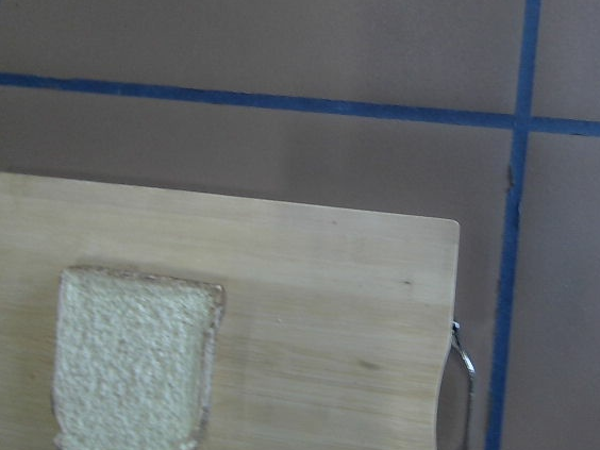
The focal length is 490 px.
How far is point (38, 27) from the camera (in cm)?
37.6
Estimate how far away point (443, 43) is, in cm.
34.3
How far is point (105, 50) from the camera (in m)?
0.369
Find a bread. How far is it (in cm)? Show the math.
Location: (134, 339)
Opposite edges: (56, 366), (209, 380)
Size in pixels = √((209 − 56)² + (380 − 366)²) = 154 px
Actual size ≈ 10.5 cm
Depth = focal length × actual size ÷ size in pixels = 490 × 10.5 ÷ 154 = 33.4 cm
